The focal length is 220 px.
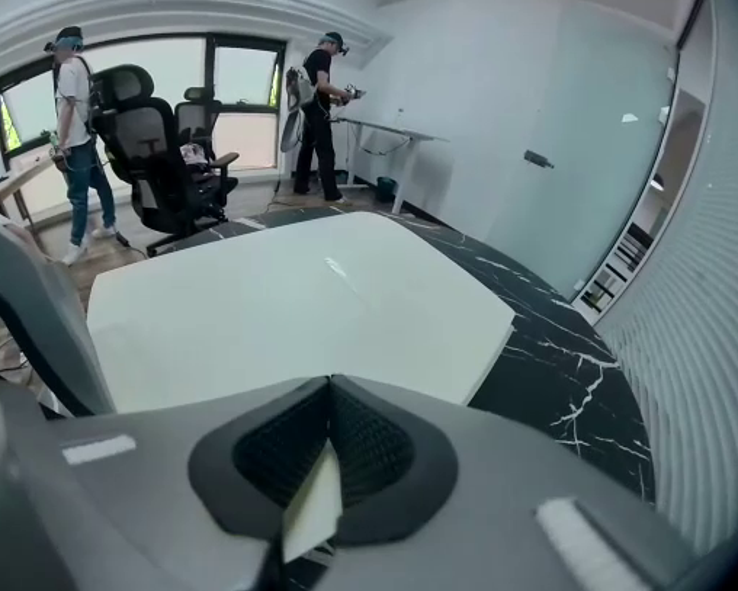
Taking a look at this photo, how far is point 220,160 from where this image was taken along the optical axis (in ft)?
2.836

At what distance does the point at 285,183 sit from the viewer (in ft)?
7.770

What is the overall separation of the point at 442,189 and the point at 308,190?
1439 millimetres

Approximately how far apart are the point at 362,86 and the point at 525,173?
90.53 inches

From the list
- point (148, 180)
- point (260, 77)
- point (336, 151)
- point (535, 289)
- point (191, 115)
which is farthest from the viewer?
point (336, 151)

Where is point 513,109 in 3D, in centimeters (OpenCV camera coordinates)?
(121.7, -140.6, 127.2)

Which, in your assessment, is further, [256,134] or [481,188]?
[256,134]

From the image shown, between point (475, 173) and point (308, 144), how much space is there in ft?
5.399

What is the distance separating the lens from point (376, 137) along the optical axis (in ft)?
7.687

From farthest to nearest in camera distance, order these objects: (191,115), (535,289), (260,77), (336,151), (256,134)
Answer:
(336,151)
(256,134)
(260,77)
(191,115)
(535,289)

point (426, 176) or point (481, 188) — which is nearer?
point (481, 188)

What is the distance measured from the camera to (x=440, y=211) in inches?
84.55

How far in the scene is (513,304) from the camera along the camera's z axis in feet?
1.107

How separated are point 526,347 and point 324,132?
2226mm

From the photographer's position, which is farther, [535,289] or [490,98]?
[490,98]

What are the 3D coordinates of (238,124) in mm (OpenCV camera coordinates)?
(-1531, -2093, 1915)

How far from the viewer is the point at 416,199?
2304mm

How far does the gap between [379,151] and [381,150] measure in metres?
0.030

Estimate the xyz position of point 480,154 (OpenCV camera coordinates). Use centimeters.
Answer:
(101.5, -119.0, 164.2)

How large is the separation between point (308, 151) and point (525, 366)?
2.458 meters

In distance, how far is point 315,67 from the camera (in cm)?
127.9

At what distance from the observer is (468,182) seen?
5.982 ft

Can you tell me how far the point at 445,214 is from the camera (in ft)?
6.989
